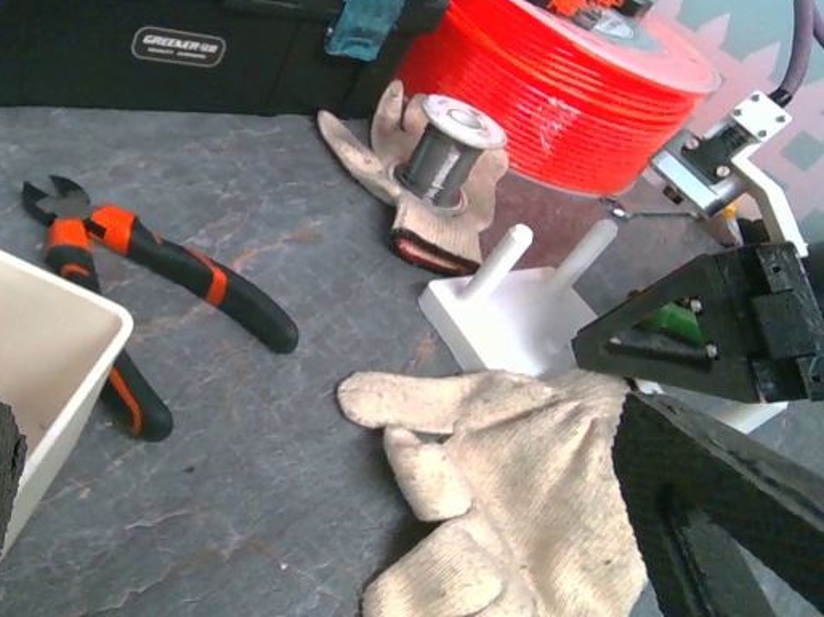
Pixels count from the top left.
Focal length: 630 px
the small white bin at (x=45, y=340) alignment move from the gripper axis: Left: 0.098 m, down: 0.055 m.
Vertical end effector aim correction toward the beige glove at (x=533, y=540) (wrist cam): Down.
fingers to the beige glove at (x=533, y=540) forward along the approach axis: 0.118 m.
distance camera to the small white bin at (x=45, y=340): 0.218 m.
